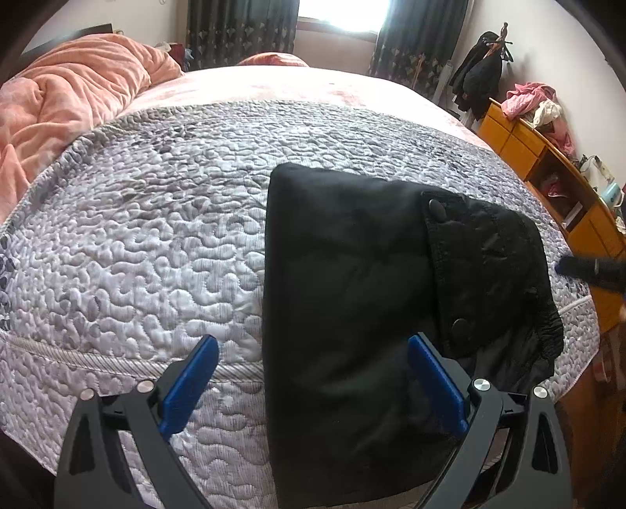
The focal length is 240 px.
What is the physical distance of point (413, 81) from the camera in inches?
86.69

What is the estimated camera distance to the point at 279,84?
22.49 inches

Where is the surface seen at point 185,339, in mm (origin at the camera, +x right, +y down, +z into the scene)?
(-97, 56, 162)

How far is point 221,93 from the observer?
19.10 inches

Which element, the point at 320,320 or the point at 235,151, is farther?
the point at 235,151

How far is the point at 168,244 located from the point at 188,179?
10.2 cm

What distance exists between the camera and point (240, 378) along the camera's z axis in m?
0.156

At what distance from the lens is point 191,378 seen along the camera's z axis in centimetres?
8.6

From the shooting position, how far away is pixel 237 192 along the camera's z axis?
0.250 m

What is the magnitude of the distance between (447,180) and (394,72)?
117.47 inches

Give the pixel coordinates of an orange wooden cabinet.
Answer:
(555, 176)

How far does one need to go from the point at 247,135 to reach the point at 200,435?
0.388m

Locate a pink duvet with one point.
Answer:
(58, 102)

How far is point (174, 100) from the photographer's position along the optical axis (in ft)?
1.509

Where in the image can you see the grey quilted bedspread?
(156, 234)

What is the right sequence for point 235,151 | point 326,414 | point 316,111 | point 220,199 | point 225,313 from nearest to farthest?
1. point 326,414
2. point 225,313
3. point 220,199
4. point 235,151
5. point 316,111

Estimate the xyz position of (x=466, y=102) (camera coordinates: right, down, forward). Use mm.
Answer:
(1553, -1640, 1607)

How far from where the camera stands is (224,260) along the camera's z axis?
0.203 m

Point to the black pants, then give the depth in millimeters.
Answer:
(352, 313), 171 millimeters

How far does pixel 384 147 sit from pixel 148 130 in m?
0.443

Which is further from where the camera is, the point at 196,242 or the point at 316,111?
the point at 316,111
